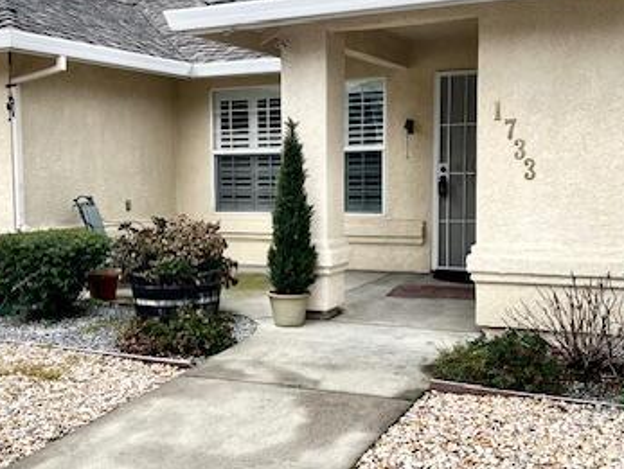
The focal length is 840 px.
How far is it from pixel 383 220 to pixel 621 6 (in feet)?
15.6

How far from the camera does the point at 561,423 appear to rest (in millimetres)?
5117

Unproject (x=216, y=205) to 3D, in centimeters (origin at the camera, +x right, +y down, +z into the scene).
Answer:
(-136, -41, 1189)

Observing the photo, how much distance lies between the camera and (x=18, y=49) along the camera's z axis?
8.58 m

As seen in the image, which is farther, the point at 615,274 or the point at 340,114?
the point at 340,114

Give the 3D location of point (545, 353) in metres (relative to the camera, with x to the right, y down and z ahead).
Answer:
(1.62, 0.83, 5.96)

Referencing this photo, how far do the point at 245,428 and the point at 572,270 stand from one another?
3155 mm

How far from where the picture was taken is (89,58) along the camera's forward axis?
31.2 ft

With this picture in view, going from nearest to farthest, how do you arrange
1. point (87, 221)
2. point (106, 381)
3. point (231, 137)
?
point (106, 381) < point (87, 221) < point (231, 137)

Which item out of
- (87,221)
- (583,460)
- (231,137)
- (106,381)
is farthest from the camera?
(231,137)

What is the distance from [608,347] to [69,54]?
6319 millimetres

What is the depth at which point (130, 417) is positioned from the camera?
528cm

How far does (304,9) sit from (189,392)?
3487mm

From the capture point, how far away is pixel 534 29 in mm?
6857

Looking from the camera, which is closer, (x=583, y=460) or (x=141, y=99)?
(x=583, y=460)

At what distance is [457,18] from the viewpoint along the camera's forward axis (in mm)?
7272

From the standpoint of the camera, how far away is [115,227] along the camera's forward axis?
34.4 ft

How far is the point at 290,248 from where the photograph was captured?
7.63 m

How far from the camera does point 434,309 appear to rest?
8.47m

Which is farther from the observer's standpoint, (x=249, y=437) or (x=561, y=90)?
(x=561, y=90)

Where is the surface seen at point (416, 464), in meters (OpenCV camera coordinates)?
(0.55, 1.21, 4.46)

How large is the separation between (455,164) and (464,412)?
5.48 meters

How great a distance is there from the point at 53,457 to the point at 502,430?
8.51 ft
